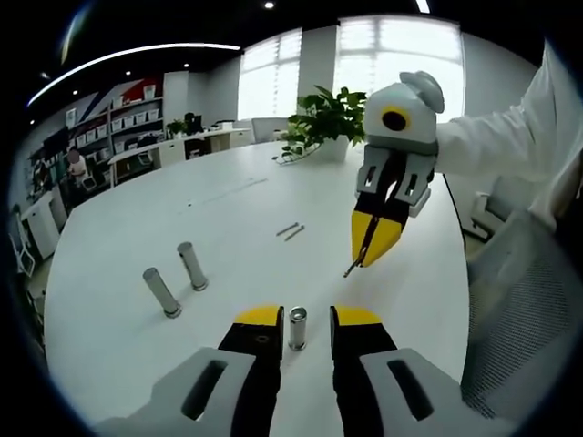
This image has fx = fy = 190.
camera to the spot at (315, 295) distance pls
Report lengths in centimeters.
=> 22.4 centimeters
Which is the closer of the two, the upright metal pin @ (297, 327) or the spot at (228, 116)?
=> the upright metal pin @ (297, 327)
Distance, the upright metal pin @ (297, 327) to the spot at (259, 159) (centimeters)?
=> 79.5 centimeters
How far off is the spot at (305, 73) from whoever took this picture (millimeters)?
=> 2302 millimeters
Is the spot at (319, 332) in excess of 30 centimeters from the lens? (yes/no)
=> no
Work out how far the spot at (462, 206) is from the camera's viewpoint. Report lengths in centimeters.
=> 170.2 centimeters
